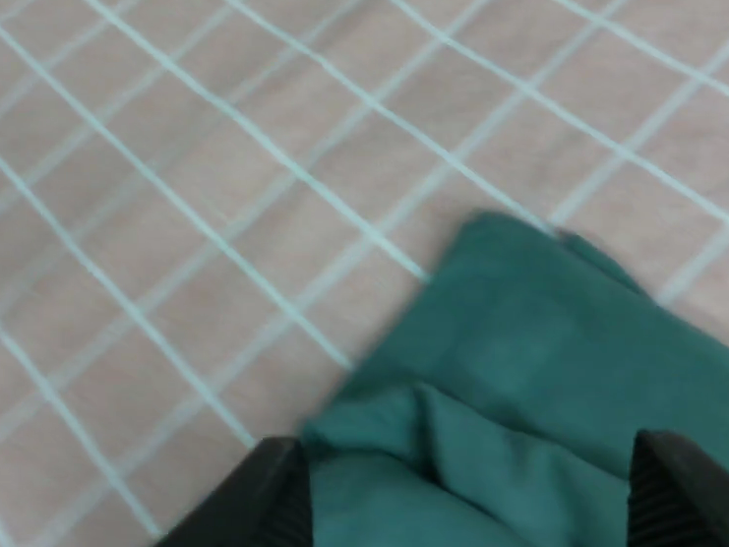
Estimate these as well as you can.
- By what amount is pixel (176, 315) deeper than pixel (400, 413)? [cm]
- Approximately 6.5 centimetres.
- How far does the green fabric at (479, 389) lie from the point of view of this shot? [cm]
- Approximately 27.8 centimetres.
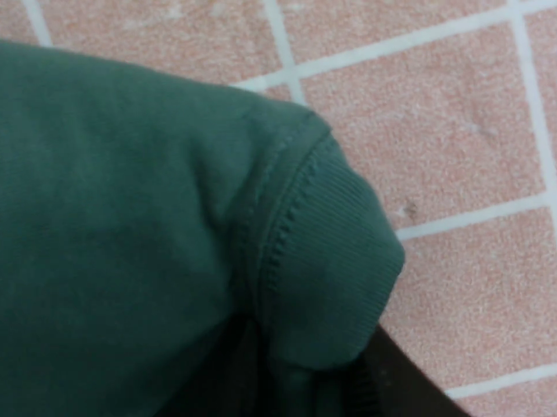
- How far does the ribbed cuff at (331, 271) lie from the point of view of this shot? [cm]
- Approximately 9.5 centimetres.
